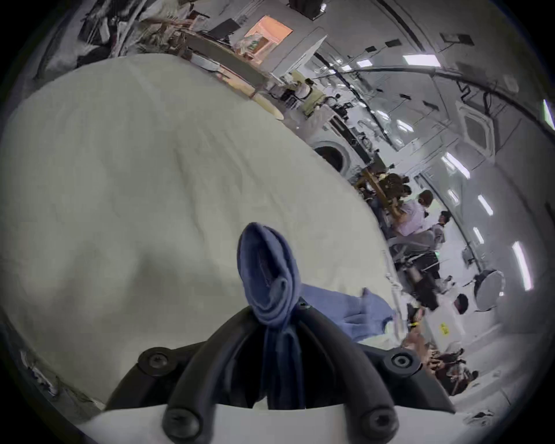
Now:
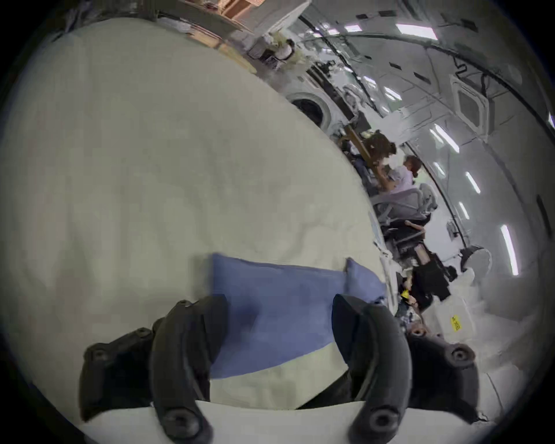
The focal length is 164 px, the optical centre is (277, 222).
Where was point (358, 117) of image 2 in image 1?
[374, 159]
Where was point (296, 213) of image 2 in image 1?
[329, 255]
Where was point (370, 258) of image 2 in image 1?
[383, 289]
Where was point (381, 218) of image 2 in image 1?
[397, 256]
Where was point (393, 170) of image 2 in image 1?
[406, 204]
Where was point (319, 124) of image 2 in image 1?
[339, 169]
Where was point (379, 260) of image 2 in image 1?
[391, 291]
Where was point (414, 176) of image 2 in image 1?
[427, 207]
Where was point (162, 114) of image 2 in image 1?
[243, 181]
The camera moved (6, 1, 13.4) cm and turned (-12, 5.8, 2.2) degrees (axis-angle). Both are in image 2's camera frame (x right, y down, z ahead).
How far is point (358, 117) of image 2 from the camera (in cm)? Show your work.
Same point in image 1: (374, 159)
Lens distortion: too large to triangulate
Depth ≈ 138.5 cm
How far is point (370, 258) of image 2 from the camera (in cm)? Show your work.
Same point in image 1: (383, 289)
Lens distortion: too large to triangulate
Depth ≈ 56.5 cm
